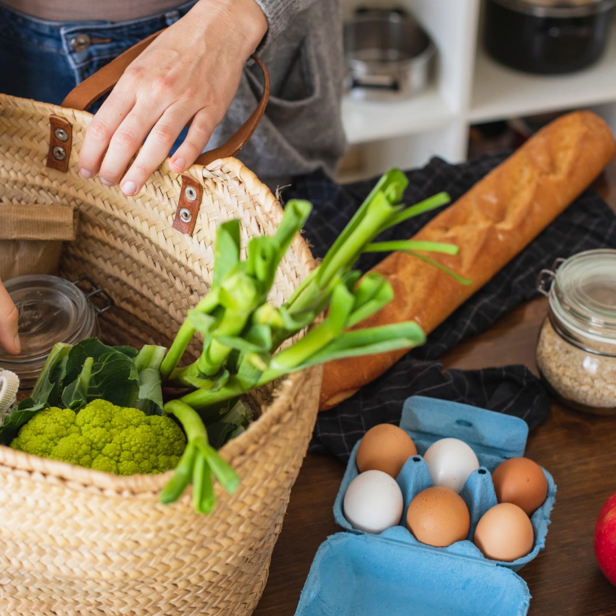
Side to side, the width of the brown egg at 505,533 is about 4.5 cm.
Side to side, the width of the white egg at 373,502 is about 4.6 cm.
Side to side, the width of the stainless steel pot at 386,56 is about 16.2 cm.
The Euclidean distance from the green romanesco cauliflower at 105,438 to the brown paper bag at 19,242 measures 29.8 cm.
